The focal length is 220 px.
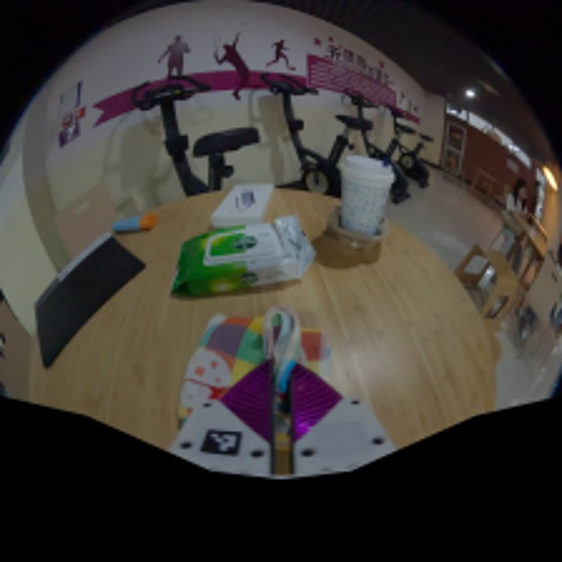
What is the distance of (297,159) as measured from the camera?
230.2 centimetres

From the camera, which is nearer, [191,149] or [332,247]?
[332,247]

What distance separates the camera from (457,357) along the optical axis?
21.3 cm

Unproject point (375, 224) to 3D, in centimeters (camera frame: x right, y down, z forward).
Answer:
(16.0, -9.5, 34.3)

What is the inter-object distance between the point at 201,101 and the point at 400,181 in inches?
97.58

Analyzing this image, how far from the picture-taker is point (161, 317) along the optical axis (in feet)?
0.904

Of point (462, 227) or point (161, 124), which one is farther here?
point (462, 227)

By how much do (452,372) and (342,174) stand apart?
33.6 cm

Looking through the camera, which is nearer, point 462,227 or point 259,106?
point 259,106

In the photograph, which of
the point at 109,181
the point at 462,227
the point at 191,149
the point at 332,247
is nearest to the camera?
the point at 332,247

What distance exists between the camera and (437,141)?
385.2 cm

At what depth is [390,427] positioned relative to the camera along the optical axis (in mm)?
168

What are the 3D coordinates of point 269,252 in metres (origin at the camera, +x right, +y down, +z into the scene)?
(-0.016, -0.040, 0.308)

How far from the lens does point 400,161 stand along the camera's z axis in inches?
126.07

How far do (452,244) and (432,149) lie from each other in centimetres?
448.5

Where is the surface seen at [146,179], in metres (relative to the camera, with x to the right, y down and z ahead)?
(-1.101, -0.825, 1.405)

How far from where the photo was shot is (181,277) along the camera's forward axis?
0.991ft

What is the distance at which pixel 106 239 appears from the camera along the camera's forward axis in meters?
0.409

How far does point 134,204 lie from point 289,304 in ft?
5.975

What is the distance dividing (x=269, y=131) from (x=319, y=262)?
84.05 inches

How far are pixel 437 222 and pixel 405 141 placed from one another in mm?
2638

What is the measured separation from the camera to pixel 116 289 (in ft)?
1.011

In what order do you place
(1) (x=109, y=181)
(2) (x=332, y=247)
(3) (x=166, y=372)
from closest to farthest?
(3) (x=166, y=372) → (2) (x=332, y=247) → (1) (x=109, y=181)
